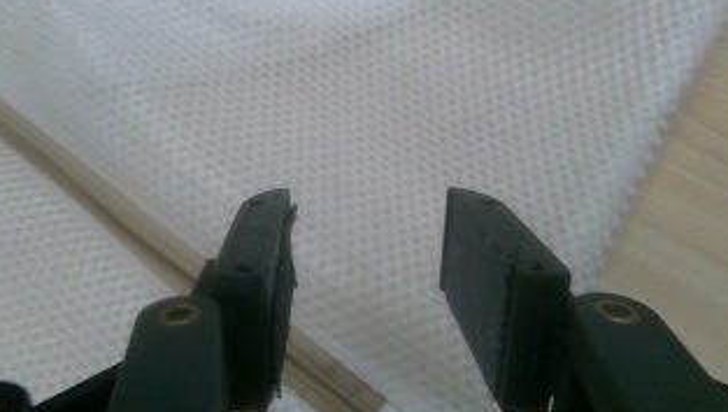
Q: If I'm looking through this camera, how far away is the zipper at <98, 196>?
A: It's roughly 17.8 cm from the lens.
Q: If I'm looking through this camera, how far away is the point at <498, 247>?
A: It's roughly 8.3 cm from the lens.
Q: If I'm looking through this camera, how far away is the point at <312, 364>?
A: It's roughly 15.1 cm from the lens.
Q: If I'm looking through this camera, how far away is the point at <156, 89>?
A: It's roughly 19.3 cm from the lens.
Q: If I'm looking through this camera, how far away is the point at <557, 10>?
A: It's roughly 20.3 cm from the lens.
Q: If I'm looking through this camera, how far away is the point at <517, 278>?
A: It's roughly 7.6 cm from the lens.
